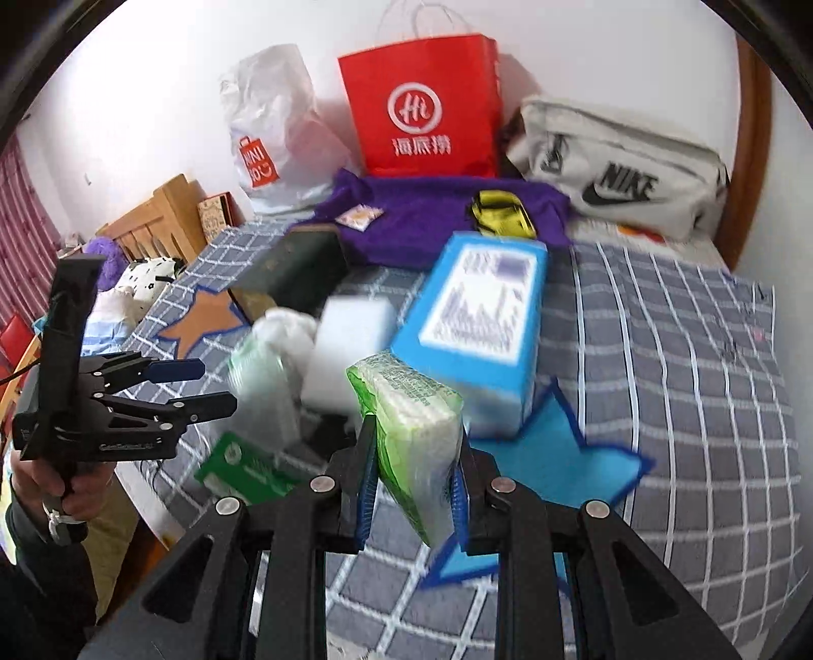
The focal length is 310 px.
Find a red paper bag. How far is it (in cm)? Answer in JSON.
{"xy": [425, 99], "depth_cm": 35.5}
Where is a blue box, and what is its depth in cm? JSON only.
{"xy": [470, 333], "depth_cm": 19.7}
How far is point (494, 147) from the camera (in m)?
0.390
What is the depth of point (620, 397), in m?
0.196
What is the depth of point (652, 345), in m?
0.221
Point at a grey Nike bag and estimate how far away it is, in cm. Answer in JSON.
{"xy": [628, 168], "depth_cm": 30.2}
